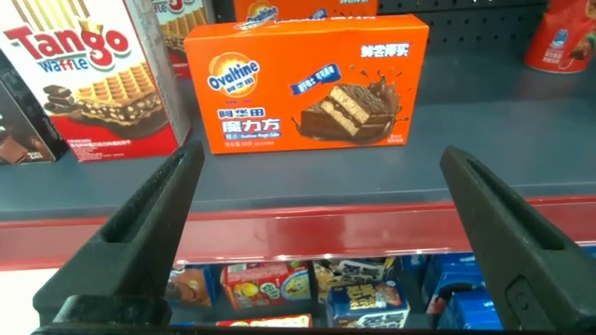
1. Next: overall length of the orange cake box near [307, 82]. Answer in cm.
17.2 cm
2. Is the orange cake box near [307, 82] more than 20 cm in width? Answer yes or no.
no
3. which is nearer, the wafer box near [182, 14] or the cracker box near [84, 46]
the cracker box
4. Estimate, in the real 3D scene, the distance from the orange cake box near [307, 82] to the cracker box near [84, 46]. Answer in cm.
16.0 cm
